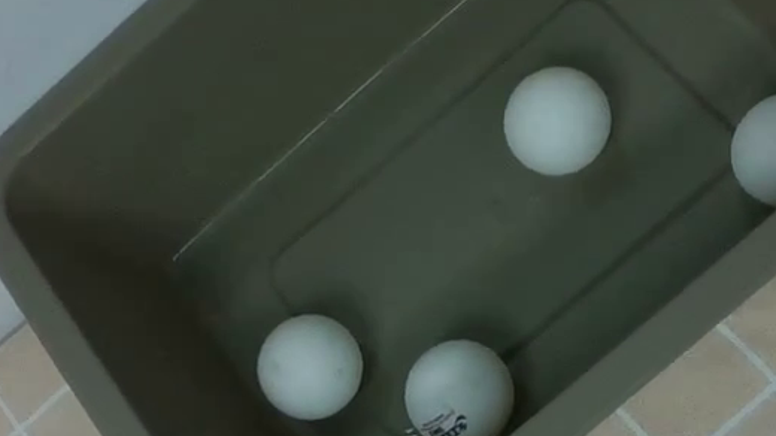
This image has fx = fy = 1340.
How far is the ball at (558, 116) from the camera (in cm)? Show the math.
Actual size ≈ 4.0 cm
Edge pixels: (558, 67), (558, 175)
Apparent size = 175 - 67 = 108 px
Depth = focal length · actual size / apparent size = 1340 · 4.0 / 108 = 49.6 cm
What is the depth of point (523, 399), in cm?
50.6
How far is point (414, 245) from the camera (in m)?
0.536
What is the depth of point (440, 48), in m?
0.558
